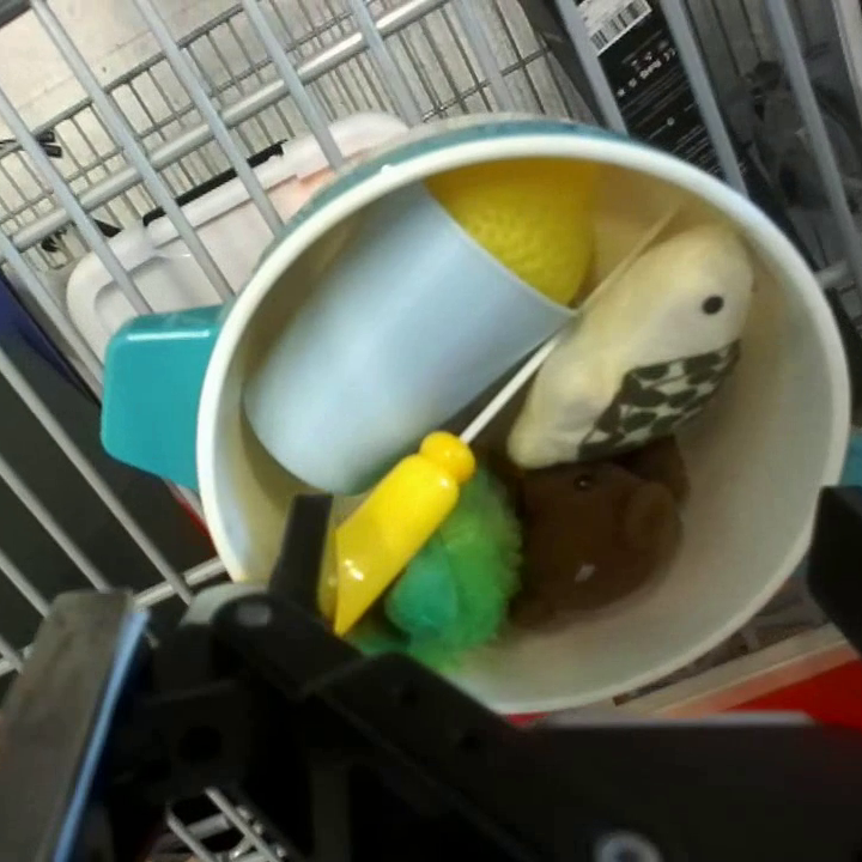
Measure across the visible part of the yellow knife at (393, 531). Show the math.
Actual span ≈ 1.5 cm
Opposite edges: (359, 503), (417, 552)
Span in the image = √((417 − 359)² + (552 − 503)²) = 76 px
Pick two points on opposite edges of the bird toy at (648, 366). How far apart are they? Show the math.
Actual span ≈ 3.3 cm
Opposite edges: (578, 314), (704, 407)
Span in the image = √((704 − 578)² + (407 − 314)²) = 157 px
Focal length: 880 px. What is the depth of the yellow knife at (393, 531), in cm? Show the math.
Depth = focal length × actual span / span in the image = 880 × 1.5 / 76 = 17.4 cm
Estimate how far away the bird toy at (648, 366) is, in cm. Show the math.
Depth = focal length × actual span / span in the image = 880 × 3.3 / 157 = 18.5 cm
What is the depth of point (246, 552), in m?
0.186
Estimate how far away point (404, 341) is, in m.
0.177
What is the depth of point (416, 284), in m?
0.170
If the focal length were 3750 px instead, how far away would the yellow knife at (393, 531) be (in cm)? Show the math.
Depth = focal length × actual span / span in the image = 3750 × 1.5 / 76 = 74.0 cm
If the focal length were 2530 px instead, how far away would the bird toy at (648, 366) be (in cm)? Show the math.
Depth = focal length × actual span / span in the image = 2530 × 3.3 / 157 = 53.2 cm
